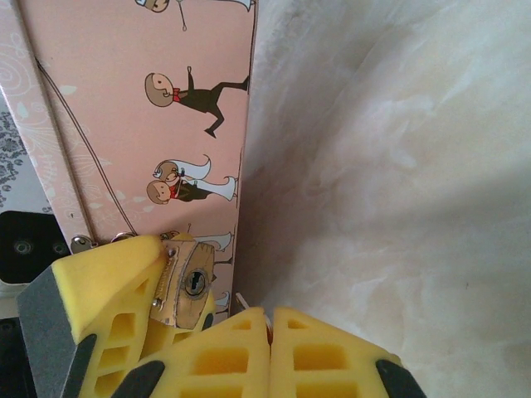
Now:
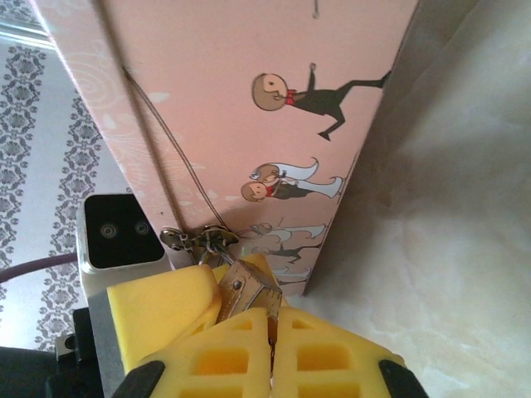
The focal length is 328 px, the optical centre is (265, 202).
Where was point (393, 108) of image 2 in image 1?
[320, 120]
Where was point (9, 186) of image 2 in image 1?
out of view
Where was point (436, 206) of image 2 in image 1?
[354, 169]
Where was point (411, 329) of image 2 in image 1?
[340, 265]
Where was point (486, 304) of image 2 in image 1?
[393, 214]
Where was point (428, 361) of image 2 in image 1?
[355, 280]
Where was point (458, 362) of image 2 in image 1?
[377, 266]
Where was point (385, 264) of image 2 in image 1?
[316, 228]
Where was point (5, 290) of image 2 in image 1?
out of view
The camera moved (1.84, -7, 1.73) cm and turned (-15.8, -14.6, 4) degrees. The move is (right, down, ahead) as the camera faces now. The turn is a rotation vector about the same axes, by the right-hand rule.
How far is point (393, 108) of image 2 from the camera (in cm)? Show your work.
Match in image 1: (320, 120)
Lens distortion: small
Corrected for the turn = (320, 120) rotated by (15.8, 14.6, -4) degrees = (415, -7)
Parallax in y = -7 - 108 = -115 px
Pixels from centre = -7 - 202 = -209 px
Depth = (focal length · move down - pixels from centre · move ahead) / parallax = (328 · (-7) - (-209) · 1.73) / (-115) = (-2296 - (-361.57)) / (-115) = -1934.43 / (-115) = 16.8 cm
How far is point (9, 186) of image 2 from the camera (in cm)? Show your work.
Match in image 1: out of view, so can't triangulate
Estimated depth ≈ 67.2 cm
